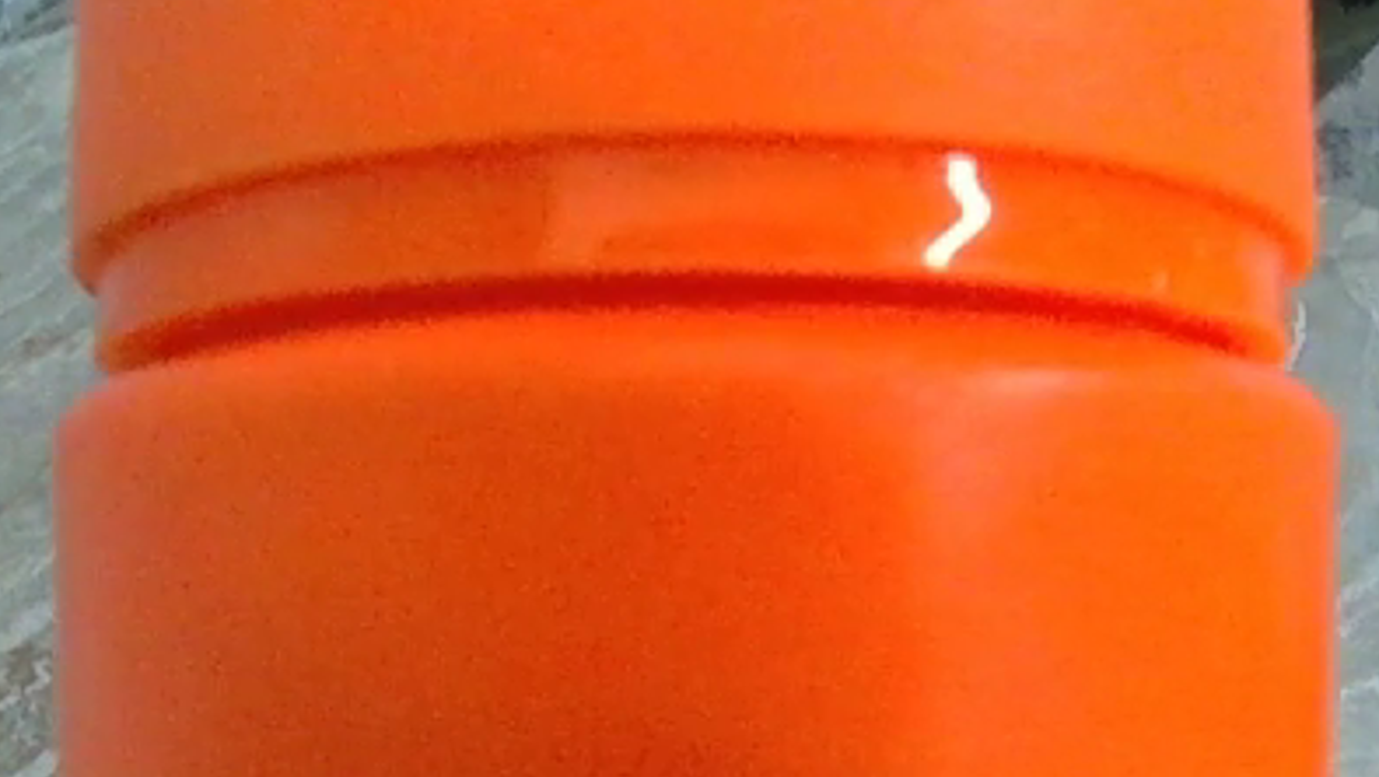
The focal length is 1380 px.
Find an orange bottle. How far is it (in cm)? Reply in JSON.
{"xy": [694, 463], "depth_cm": 4.4}
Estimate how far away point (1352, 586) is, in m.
0.42
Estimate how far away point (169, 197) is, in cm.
5.0
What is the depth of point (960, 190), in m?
0.05
